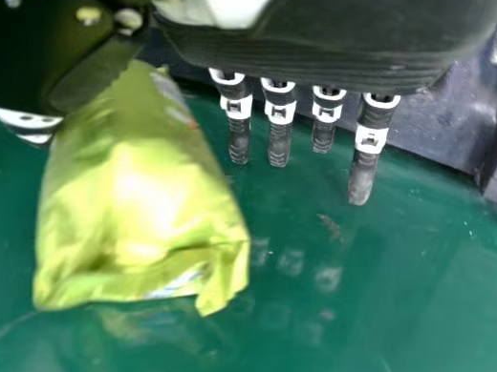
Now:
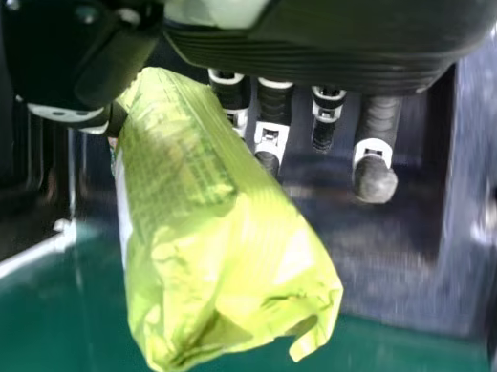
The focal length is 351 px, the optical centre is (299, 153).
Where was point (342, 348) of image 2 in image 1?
[343, 158]
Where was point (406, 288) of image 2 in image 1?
[410, 109]
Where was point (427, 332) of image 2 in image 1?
[424, 159]
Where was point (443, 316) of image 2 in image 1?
[442, 144]
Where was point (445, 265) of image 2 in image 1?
[450, 91]
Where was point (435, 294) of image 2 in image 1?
[436, 119]
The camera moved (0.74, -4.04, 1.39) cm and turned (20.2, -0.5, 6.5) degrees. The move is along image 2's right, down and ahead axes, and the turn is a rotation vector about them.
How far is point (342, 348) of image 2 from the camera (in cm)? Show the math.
Same point in image 1: (343, 158)
Lens distortion: too large to triangulate
Depth by eye: about 17.8 cm
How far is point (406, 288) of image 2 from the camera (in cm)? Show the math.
Same point in image 1: (410, 109)
Lens distortion: too large to triangulate
Depth by eye: about 18.9 cm
